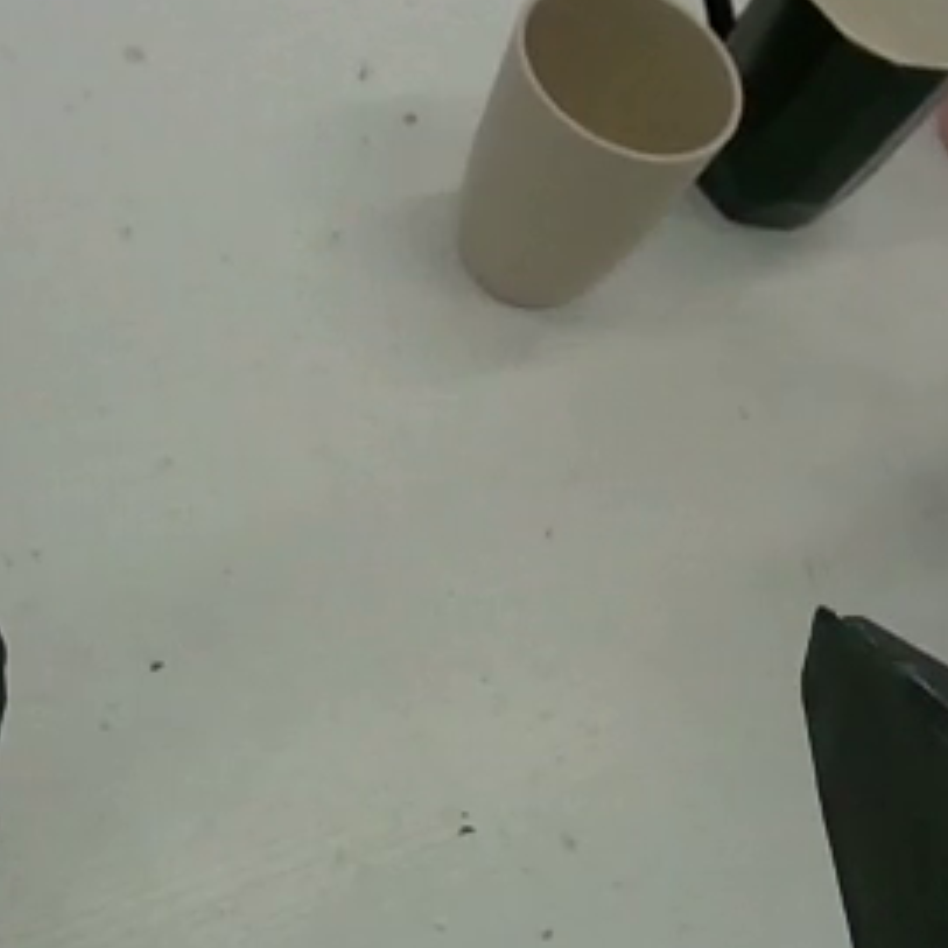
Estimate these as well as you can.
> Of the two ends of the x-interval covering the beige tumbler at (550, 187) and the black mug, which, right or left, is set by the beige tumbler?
left
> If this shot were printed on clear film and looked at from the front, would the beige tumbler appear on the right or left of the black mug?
left
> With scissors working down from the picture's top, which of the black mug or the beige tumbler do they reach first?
the black mug
